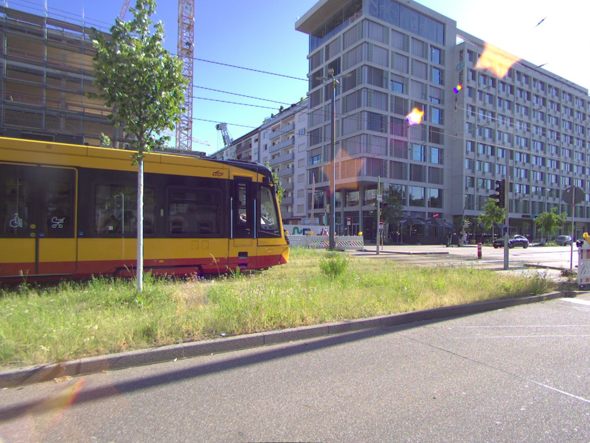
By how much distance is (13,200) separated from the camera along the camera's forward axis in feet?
26.2

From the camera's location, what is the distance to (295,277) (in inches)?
417

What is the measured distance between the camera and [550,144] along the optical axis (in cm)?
7622

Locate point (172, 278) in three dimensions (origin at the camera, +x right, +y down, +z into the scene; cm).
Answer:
(-339, 150, 990)

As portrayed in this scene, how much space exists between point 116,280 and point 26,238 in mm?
2190

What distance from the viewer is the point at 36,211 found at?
7.95 metres

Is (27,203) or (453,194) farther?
(453,194)

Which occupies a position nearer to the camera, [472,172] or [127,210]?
[127,210]

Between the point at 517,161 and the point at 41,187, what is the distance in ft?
252

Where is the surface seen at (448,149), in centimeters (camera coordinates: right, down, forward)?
(2531, -1142, 6059)

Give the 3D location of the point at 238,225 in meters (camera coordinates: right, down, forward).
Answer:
(-1.68, 0.10, 10.59)

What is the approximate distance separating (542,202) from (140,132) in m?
84.0

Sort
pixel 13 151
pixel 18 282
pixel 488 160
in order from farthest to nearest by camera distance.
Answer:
pixel 488 160 → pixel 18 282 → pixel 13 151

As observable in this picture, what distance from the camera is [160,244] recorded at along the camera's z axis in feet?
30.2

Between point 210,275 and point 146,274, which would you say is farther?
point 210,275

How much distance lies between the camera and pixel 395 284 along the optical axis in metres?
8.15

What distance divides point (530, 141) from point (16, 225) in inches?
3264

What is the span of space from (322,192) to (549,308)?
5874cm

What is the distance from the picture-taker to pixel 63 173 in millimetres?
8227

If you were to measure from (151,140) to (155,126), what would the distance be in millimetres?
494

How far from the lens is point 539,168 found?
7247 centimetres

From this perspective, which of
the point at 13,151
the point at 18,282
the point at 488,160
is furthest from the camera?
the point at 488,160

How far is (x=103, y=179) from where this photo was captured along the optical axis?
858cm
